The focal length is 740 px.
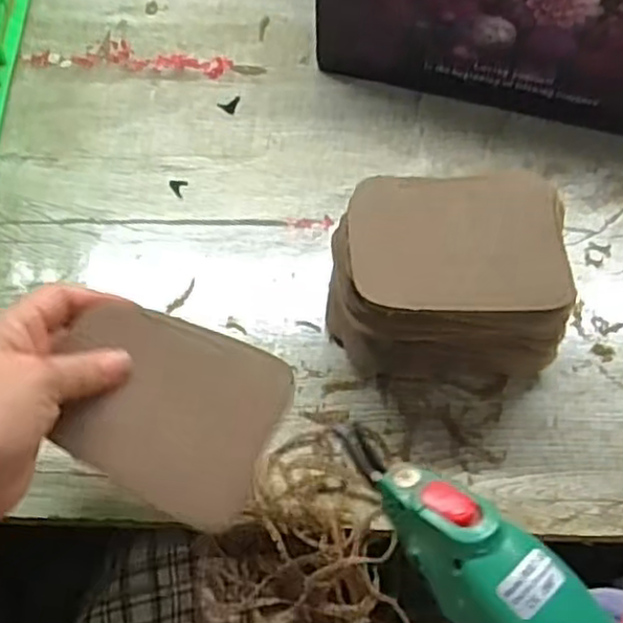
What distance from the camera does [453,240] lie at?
16.94 inches

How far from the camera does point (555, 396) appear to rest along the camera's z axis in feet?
1.548

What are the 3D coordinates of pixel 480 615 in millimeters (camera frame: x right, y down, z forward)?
(63, 113, 269)

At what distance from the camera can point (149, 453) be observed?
1.216ft

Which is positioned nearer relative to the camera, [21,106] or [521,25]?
[521,25]

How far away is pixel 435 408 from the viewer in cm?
46.5

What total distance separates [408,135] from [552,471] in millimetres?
282

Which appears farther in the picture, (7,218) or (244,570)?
(7,218)

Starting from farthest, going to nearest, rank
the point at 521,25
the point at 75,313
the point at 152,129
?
1. the point at 152,129
2. the point at 521,25
3. the point at 75,313

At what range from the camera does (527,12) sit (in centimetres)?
52.0

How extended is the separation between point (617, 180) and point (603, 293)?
4.22 inches

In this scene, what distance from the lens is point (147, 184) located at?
1.825 ft

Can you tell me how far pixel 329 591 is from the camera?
1.378 feet

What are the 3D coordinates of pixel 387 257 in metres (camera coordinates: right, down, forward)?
(0.043, -0.030, 0.420)

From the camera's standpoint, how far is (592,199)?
56.1cm

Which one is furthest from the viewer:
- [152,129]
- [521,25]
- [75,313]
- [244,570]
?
[152,129]

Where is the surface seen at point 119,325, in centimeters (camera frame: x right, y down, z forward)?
(-10.0, 0.7, 38.7)

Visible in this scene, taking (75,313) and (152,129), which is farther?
(152,129)

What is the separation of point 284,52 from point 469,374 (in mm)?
322

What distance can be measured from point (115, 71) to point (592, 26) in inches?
14.29

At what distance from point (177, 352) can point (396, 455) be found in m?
0.150

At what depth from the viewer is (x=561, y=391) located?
474 mm
